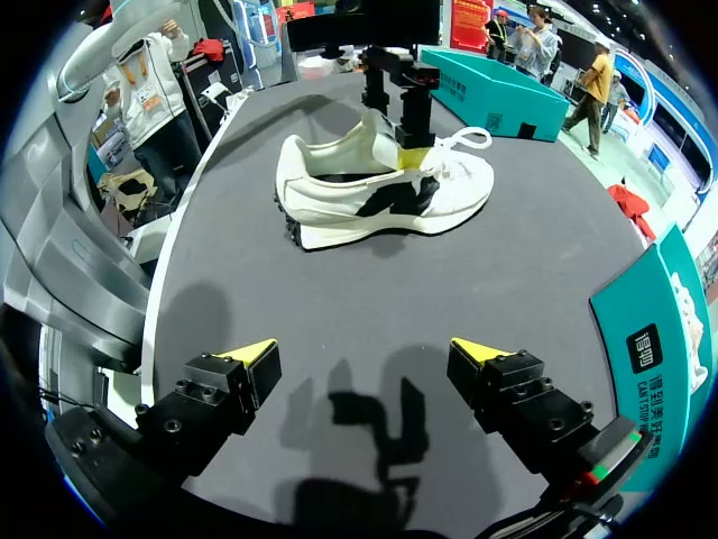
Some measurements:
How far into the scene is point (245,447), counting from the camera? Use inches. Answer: 6.5 inches from the camera.
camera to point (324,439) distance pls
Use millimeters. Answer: Looks like 174 millimeters.
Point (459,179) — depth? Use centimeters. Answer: 26.3 centimeters.
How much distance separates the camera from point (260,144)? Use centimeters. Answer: Roughly 45.2 centimeters from the viewpoint.
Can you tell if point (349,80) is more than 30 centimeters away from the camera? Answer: Yes
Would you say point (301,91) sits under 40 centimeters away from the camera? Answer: No
